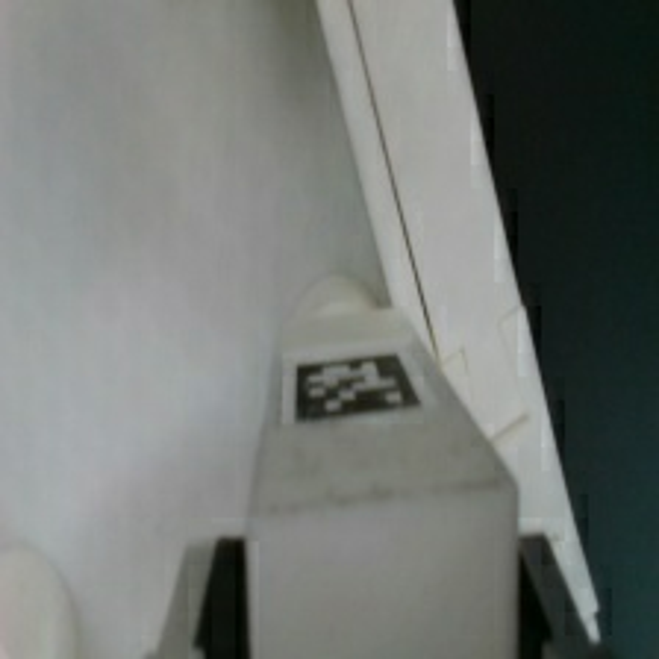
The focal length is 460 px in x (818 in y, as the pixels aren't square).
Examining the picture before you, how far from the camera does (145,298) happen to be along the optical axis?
0.147 meters

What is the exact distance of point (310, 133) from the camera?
137 mm

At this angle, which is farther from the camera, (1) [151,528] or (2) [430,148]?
(1) [151,528]

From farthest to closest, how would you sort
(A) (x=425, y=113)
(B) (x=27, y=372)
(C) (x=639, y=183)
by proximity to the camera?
1. (B) (x=27, y=372)
2. (C) (x=639, y=183)
3. (A) (x=425, y=113)

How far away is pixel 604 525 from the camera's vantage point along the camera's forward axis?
147 millimetres

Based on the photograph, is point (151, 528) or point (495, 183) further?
point (151, 528)

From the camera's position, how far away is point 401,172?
11.1 cm

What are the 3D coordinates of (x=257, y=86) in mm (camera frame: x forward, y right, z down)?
(136, -23, -39)

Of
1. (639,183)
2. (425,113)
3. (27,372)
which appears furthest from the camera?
(27,372)

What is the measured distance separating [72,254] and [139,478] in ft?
0.150

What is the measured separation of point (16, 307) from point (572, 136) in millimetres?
174

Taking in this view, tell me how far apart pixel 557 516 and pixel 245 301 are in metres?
0.094

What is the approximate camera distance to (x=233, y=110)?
138mm

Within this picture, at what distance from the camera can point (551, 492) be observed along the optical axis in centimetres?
11.7

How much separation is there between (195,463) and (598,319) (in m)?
0.128

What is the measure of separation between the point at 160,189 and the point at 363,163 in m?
0.068

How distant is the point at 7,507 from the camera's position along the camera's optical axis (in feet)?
0.527

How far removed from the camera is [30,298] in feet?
0.494

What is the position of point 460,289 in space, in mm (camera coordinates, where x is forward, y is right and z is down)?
(114, 31, -5)

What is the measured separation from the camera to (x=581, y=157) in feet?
0.439

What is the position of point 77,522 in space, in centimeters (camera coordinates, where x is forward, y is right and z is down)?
(15.9, -8.7, 3.8)

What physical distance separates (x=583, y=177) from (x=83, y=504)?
0.554 feet

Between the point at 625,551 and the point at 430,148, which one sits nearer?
the point at 430,148
